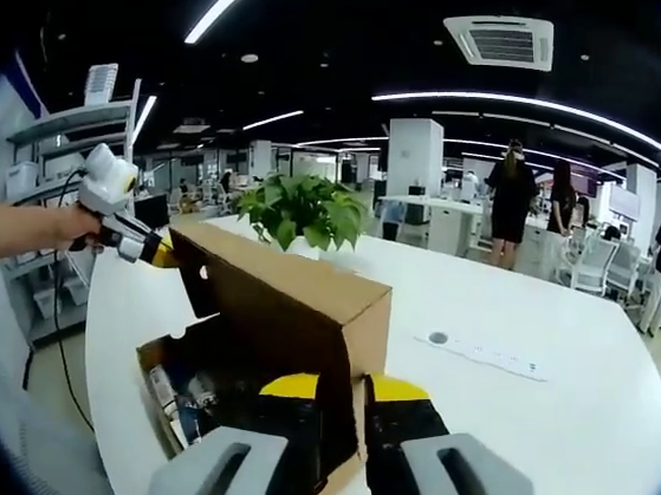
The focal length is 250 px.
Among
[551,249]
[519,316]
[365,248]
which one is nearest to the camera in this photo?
[519,316]

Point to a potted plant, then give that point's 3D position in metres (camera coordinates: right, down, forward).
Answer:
(304, 209), at (-0.068, -0.099, 0.650)

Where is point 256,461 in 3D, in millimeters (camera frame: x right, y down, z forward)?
(-20, 54, 44)

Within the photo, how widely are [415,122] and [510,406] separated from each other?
5.96 m

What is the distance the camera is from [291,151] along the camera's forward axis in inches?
224.63

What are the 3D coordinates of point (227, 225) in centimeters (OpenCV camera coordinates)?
(-63.4, -14.1, 144.7)

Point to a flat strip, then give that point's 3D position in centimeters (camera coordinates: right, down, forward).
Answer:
(475, 351), at (27.9, 20.0, 39.4)

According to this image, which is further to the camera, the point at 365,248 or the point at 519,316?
the point at 365,248

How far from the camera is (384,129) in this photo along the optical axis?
551.7 centimetres

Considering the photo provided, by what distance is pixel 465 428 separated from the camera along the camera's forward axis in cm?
23.7

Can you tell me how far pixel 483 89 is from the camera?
9.119 ft

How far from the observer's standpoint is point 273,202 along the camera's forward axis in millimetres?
580

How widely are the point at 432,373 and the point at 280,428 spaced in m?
0.38

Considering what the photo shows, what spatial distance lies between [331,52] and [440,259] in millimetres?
3091

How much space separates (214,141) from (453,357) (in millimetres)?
6897

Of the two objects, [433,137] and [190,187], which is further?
[190,187]

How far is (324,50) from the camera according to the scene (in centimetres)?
246.1

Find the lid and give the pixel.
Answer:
[277,284]

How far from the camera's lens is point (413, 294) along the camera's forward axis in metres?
0.64

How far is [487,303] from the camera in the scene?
1.873 feet
